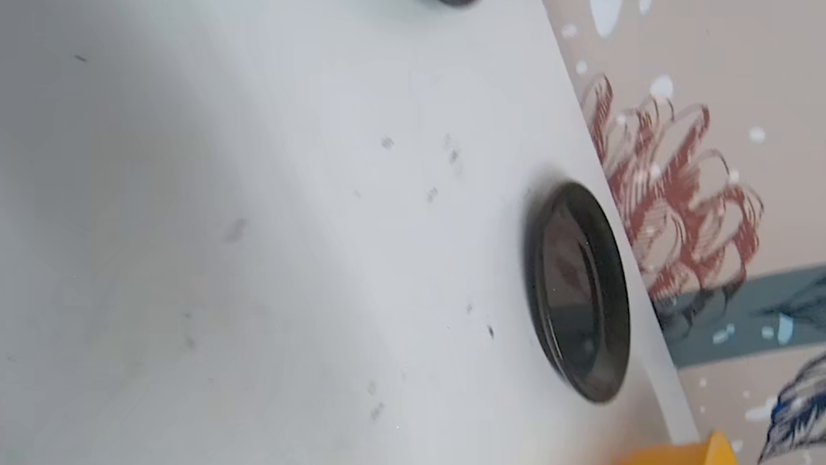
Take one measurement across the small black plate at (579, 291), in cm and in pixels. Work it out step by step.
True size ≈ 14.2 cm
Edges: (565, 184), (592, 400)
Apparent size = √((592 − 565)² + (400 − 184)²) = 218 px
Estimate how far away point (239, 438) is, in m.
0.214
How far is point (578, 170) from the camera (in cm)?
50.0
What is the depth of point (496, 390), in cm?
35.0
